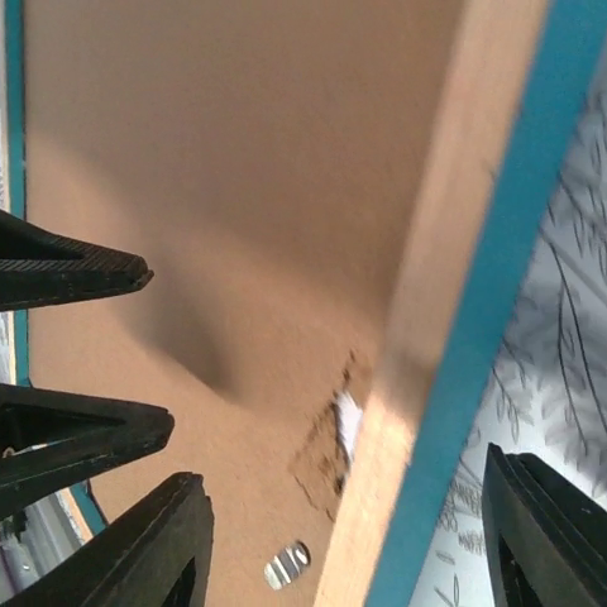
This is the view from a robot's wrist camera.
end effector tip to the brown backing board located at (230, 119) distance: 4.4in
